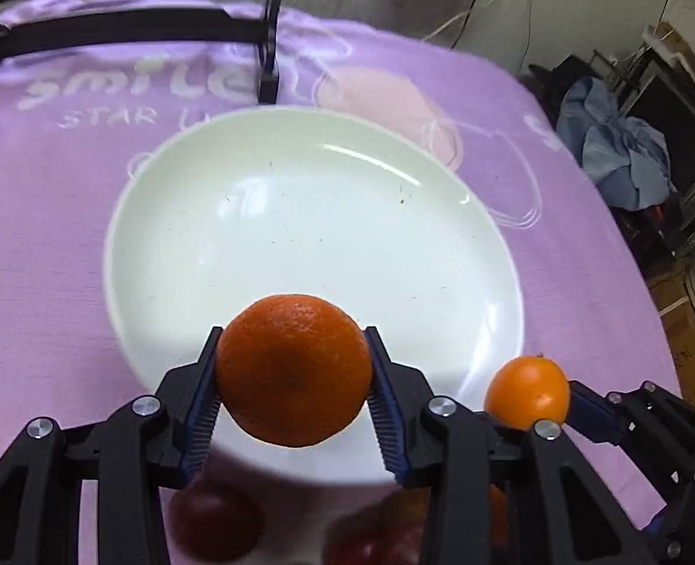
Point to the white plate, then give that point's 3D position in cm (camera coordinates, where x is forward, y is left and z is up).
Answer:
[299, 225], at (23.5, 3.1, 3.7)

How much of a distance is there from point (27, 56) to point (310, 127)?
0.362 meters

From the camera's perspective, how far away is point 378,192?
27.4 centimetres

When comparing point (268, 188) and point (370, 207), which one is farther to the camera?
point (370, 207)

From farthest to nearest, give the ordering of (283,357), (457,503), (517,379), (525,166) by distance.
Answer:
(525,166) > (517,379) > (283,357) > (457,503)

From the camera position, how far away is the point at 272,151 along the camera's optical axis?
24.8 cm

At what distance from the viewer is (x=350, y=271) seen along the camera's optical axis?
9.05 inches

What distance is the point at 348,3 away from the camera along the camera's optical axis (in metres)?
0.788

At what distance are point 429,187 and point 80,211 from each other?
0.837ft

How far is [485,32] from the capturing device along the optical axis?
900mm

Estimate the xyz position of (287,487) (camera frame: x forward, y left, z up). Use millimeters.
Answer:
(159, 26, -103)

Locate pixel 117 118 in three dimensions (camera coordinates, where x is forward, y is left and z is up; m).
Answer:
(0.226, 0.180, 0.129)

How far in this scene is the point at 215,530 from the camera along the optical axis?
113mm

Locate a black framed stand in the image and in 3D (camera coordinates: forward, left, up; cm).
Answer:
(109, 17), at (22.8, 22.5, 25.8)

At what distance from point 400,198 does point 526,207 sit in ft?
0.489

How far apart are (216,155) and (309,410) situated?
192 mm

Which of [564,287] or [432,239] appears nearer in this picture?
[432,239]

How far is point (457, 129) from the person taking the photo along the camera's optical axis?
1.163 feet

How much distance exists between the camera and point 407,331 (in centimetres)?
22.2
